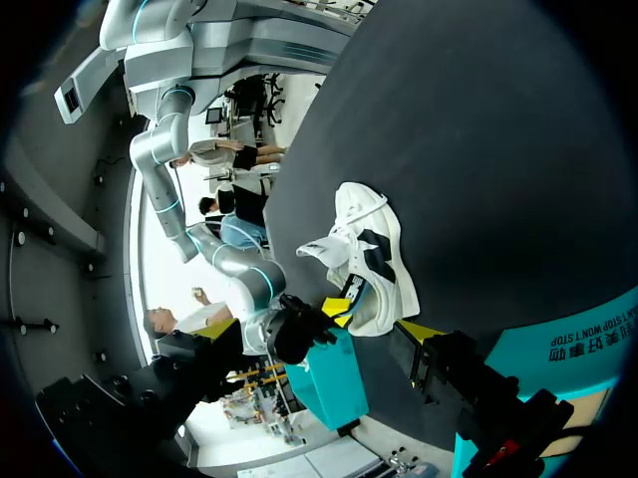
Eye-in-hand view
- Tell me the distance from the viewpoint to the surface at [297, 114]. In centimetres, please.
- Maybe 247.4 centimetres.
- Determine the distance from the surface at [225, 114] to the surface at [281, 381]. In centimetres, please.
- Around 522.9 centimetres.
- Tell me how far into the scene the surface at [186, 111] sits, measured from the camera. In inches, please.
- It's roughly 18.8 inches from the lens.
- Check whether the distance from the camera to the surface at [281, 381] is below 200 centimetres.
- Nope
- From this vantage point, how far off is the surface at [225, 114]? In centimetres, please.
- Around 366.6 centimetres.
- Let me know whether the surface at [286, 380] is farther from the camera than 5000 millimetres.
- Nope
